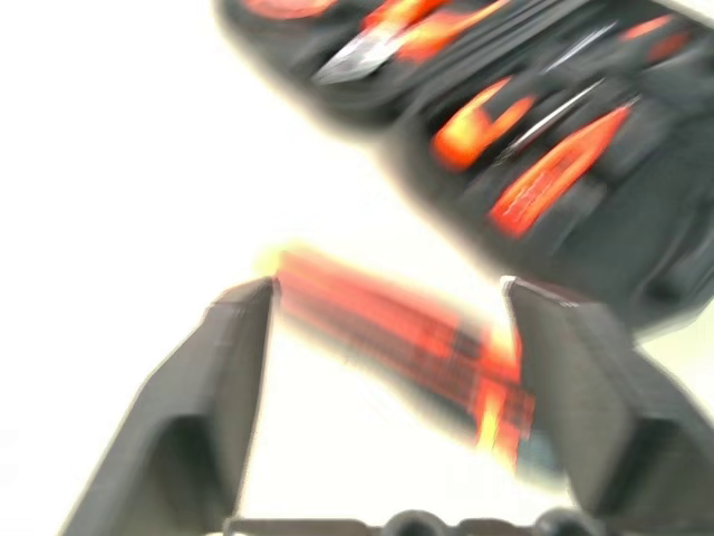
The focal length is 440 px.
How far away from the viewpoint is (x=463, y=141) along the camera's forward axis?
193mm

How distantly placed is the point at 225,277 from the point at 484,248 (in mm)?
103

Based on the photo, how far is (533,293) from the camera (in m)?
0.093

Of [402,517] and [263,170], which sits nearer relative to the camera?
[402,517]

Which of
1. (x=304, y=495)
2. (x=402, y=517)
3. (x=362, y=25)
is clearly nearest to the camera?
(x=402, y=517)

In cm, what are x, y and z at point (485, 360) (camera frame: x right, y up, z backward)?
(4.4, -3.1, -15.2)

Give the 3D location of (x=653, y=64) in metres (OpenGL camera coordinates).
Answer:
(0.167, 0.116, -0.249)

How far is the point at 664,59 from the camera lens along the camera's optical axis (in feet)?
0.831

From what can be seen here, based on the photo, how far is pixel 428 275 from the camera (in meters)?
0.185

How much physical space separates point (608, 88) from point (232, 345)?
0.245 metres

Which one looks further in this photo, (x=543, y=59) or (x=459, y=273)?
(x=543, y=59)

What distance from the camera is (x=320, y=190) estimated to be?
20.1 cm

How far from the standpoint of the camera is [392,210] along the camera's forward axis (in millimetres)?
201

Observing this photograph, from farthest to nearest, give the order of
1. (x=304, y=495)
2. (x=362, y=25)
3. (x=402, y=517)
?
(x=362, y=25) > (x=304, y=495) > (x=402, y=517)

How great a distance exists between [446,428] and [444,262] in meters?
0.069

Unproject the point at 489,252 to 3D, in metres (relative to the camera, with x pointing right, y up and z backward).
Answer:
(0.052, 0.006, -0.175)

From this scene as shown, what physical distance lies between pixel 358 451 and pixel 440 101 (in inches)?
6.08

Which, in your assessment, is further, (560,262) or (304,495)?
(560,262)

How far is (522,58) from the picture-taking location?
0.769ft

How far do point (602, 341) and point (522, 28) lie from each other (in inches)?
9.09

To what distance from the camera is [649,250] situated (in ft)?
0.649

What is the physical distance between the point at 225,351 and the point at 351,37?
7.95 inches

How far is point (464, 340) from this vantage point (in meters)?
0.157
